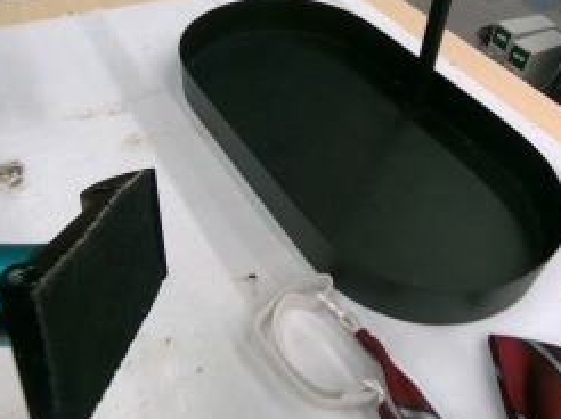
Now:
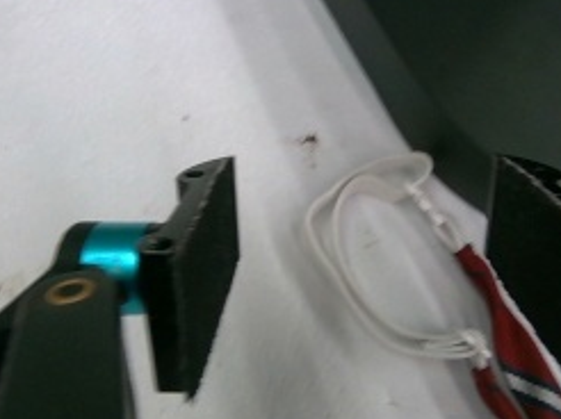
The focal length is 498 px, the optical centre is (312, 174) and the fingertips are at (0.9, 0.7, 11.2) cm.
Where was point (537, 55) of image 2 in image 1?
[394, 205]
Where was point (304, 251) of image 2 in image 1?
[256, 350]
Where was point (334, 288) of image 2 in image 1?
[278, 369]
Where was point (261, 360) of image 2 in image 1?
out of view
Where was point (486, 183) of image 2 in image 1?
[368, 285]
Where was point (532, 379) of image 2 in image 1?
[415, 407]
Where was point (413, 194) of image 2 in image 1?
[323, 300]
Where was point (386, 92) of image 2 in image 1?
[298, 239]
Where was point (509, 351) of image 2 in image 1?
[399, 392]
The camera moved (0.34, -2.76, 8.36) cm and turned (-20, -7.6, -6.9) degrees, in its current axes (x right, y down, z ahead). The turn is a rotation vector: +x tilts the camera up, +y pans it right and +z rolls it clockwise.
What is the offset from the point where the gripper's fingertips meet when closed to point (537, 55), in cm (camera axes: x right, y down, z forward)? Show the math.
Same point in image 1: (394, 205)
Lens distortion: small
Without the rotation = (394, 205) rotated by (20, 7.6, 6.9) degrees = (475, 40)
Shift in x = 475 - 537 = -62 px
Pixels from centre = 475 - 312 = 163 px
Depth = (focal length * move right - pixels from centre * move ahead) / shift = (498 * 0.34 - 163 * 8.36) / (-62) = (169.32 - 1362.68) / (-62) = -1193.36 / (-62) = 19.2 cm
Right of the camera = (x - centre x) * depth / focal length = (537 - 312) * 19.2 / 498 = 8.7 cm
Down from the camera = (y - centre y) * depth / focal length = (55 - 174) * 19.2 / 498 = -4.6 cm
Offset = (right, down, depth) - fingertips = (8.7, -4.6, 19.2) - (0.9, 0.7, 11.2) = (7.8, -5.3, 8.0) cm
Is that point where the fingertips would close? no
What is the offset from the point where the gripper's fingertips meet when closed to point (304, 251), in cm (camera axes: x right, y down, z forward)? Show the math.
Same point in image 1: (256, 350)
Lens distortion: small
Without the rotation = (256, 350) rotated by (20, 7.6, 6.9) degrees = (315, 165)
Shift in y = 165 - 251 = -86 px
Pixels from centre = 165 - 174 = -9 px
Depth = (focal length * move down - pixels from centre * move ahead) / shift = (498 * (-2.76) - (-9) * 8.36) / (-86) = (-1374.48 - (-75.24)) / (-86) = -1299.24 / (-86) = 15.1 cm
Right of the camera = (x - centre x) * depth / focal length = (304 - 312) * 15.1 / 498 = -0.2 cm
Down from the camera = (y - centre y) * depth / focal length = (251 - 174) * 15.1 / 498 = 2.3 cm
Offset = (right, down, depth) - fingertips = (-0.2, 2.3, 15.1) - (0.9, 0.7, 11.2) = (-1.1, 1.6, 3.9) cm
Is that point where the fingertips would close? no
